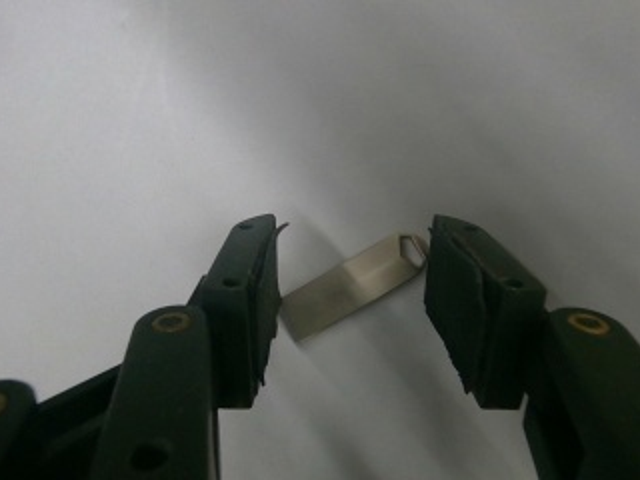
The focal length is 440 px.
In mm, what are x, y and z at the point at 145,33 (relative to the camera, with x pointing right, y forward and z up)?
(-53, 131, 63)

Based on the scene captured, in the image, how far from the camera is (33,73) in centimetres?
13.3

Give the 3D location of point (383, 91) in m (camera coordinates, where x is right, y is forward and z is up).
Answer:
(0.017, 0.120, 0.041)

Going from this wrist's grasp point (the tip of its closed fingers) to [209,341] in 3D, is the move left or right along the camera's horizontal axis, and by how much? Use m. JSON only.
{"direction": "left", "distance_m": 0.025}

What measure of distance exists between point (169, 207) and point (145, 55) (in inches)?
1.90

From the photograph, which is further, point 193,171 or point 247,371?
point 193,171

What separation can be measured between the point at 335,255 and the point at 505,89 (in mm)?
64

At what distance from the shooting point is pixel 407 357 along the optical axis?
10.9 centimetres

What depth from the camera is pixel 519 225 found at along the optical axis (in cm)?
11.1

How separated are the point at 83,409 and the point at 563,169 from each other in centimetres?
11.7

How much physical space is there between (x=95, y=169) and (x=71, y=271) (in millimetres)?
30

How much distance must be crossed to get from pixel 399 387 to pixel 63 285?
0.314 ft

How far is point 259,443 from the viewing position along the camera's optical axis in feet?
0.36

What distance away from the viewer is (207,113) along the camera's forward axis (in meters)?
0.12

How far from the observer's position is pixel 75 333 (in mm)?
119

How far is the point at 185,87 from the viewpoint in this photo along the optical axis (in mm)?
127

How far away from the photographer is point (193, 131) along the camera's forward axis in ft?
0.41

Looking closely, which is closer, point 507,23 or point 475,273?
point 475,273

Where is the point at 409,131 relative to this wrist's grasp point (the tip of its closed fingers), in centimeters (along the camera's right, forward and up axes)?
(1.6, 0.6, 3.6)

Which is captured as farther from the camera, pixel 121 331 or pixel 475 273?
pixel 121 331

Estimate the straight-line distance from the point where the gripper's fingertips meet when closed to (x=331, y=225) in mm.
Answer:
13

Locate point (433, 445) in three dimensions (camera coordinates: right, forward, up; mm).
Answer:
(28, 106, -50)

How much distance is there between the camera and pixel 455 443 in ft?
0.34

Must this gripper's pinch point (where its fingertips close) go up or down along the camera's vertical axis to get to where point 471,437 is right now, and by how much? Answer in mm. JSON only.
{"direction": "down", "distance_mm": 41}
